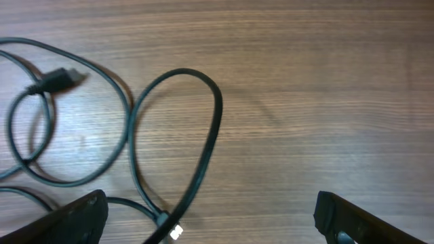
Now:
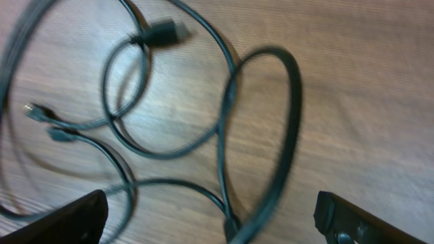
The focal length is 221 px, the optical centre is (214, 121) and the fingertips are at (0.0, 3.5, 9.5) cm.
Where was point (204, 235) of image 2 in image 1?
[135, 237]
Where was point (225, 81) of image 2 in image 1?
[124, 106]
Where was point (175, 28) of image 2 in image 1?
[68, 73]
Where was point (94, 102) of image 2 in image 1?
[3, 152]
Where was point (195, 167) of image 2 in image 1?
[112, 182]
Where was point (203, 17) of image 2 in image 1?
[90, 61]
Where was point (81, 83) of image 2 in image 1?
out of view
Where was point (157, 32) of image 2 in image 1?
[50, 79]
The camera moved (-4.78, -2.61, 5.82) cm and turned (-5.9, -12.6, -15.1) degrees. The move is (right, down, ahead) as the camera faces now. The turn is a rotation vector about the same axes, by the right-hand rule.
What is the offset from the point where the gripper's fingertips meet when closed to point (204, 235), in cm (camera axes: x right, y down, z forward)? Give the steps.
Match in image 1: (135, 237)
Lens distortion: small
Without the rotation = (135, 237) rotated by (5.9, 12.6, 15.1) degrees = (167, 188)
Disparity in y = 188 - 235 = -47 px
Pixels from centre = 188 - 121 = 67 px
Depth = (focal length * move down - pixels from centre * move ahead) / disparity = (221 * (-2.61) - 67 * 5.82) / (-47) = (-576.81 - 389.94) / (-47) = -966.75 / (-47) = 20.6 cm
Right of the camera = (x - centre x) * depth / focal length = (204 - 214) * 20.6 / 221 = -0.9 cm
Down from the camera = (y - centre y) * depth / focal length = (235 - 121) * 20.6 / 221 = 10.6 cm
Offset = (right, down, depth) - fingertips = (-0.9, 10.6, 20.6) - (0.0, 3.5, 9.5) = (-0.9, 7.1, 11.1) cm
Between the fingers? no
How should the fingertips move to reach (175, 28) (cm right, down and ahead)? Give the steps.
Match in image 1: (68, 73)
Lens distortion: small, but the point shifts too little to triangulate reliably
Estimated depth ≈ 19.3 cm
Right of the camera = (x - centre x) * depth / focal length = (175 - 214) * 19.3 / 221 = -3.4 cm
Down from the camera = (y - centre y) * depth / focal length = (28 - 121) * 19.3 / 221 = -8.1 cm
Offset = (right, down, depth) - fingertips = (-3.4, -8.1, 19.3) - (0.0, 3.5, 9.5) = (-3.4, -11.6, 9.8) cm
Between the fingers? no
